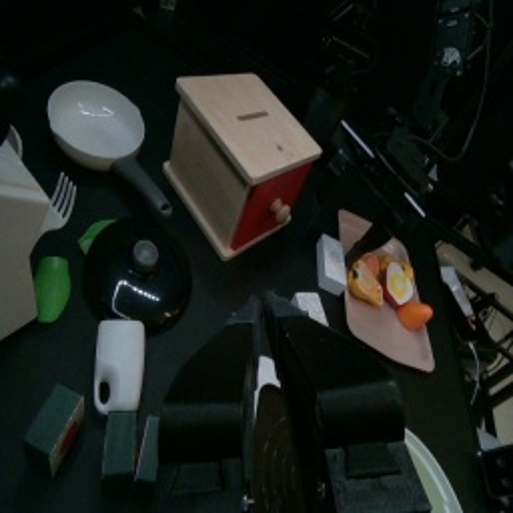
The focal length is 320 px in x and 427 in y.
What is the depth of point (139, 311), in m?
0.28
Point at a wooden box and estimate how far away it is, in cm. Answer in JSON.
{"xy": [239, 161], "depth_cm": 30.7}
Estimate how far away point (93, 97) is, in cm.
39.4
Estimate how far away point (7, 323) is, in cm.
22.8
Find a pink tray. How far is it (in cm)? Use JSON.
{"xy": [381, 329], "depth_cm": 40.9}
